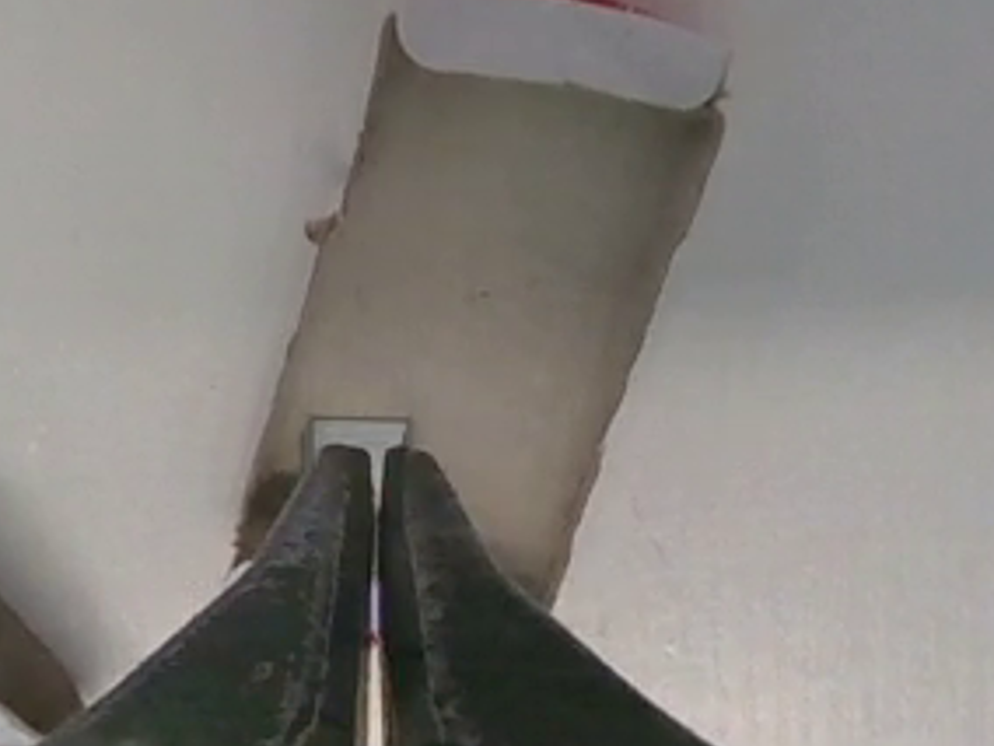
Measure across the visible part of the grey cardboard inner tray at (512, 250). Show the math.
Real size ≈ 4.1 cm
Edge pixels: (310, 230), (639, 350)
Size in pixels = √((639 - 310)² + (350 - 230)²) = 350 px
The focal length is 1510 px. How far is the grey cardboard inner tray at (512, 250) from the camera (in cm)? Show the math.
Distance = focal length · real size / size in pixels = 1510 · 4.1 / 350 = 17.7 cm
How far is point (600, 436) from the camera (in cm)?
17.8
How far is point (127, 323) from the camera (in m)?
0.19
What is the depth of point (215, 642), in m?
0.10
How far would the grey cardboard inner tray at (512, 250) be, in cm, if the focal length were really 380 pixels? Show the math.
Distance = focal length · real size / size in pixels = 380 · 4.1 / 350 = 4.5 cm
